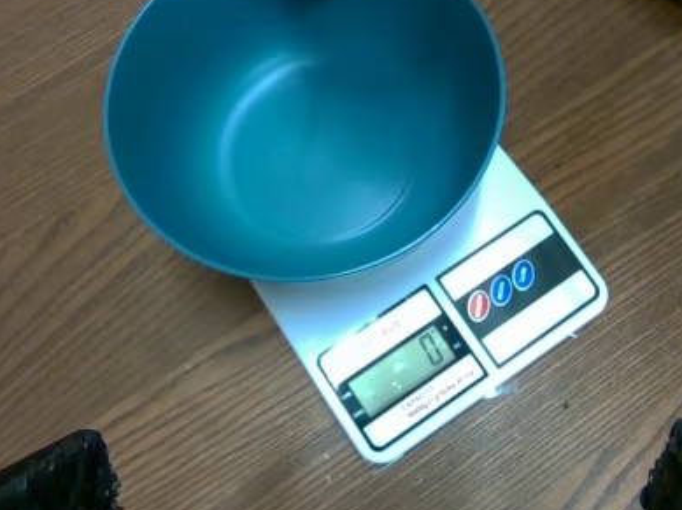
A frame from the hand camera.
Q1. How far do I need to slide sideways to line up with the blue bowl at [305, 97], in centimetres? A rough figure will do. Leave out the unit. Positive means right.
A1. -5

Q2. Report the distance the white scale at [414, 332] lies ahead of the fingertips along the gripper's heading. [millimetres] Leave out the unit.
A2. 174

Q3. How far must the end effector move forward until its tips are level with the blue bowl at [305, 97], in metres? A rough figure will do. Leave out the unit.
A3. 0.24

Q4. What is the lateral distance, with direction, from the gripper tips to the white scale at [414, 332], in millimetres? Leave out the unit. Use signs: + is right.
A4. 12

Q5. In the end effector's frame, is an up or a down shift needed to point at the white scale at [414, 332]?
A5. down

